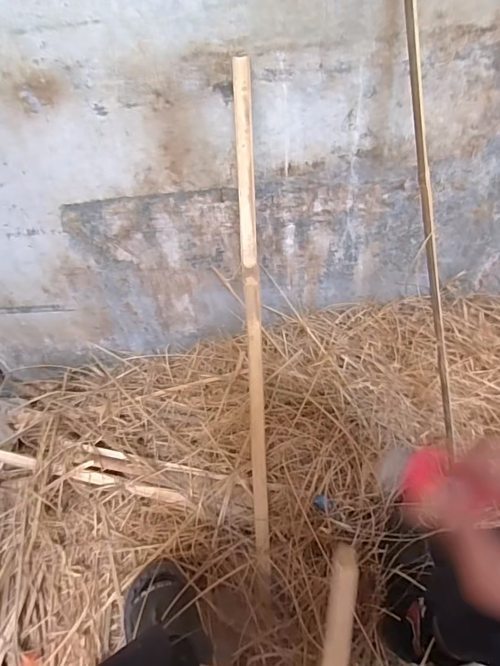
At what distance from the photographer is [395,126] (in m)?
0.656

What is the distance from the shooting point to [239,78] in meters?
0.583

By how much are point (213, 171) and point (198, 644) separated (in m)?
0.825

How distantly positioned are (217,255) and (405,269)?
396 mm

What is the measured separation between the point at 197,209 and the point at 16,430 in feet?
2.473

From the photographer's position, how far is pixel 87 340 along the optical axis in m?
1.082

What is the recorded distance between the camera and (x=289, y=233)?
817 millimetres

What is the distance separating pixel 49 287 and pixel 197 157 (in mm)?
467

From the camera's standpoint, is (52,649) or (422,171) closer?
(422,171)

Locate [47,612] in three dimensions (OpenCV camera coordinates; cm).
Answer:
(-40.6, 55.9, 83.4)

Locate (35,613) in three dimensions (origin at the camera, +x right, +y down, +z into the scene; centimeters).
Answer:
(-42.8, 56.0, 83.2)

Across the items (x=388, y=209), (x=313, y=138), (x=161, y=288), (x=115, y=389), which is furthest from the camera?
(x=115, y=389)

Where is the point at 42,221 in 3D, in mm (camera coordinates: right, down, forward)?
(-399, -214, 801)

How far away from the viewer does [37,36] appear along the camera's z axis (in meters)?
0.569

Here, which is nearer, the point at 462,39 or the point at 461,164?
the point at 462,39

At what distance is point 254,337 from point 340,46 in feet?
1.410

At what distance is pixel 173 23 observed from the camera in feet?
1.820

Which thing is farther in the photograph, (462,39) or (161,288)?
(161,288)

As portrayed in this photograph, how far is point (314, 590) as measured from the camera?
2.409 ft

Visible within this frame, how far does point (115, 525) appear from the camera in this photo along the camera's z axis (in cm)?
90.2

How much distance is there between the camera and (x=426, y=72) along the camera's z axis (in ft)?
1.952

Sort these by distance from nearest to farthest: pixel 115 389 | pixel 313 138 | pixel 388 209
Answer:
pixel 313 138 → pixel 388 209 → pixel 115 389

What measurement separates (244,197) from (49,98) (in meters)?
0.331
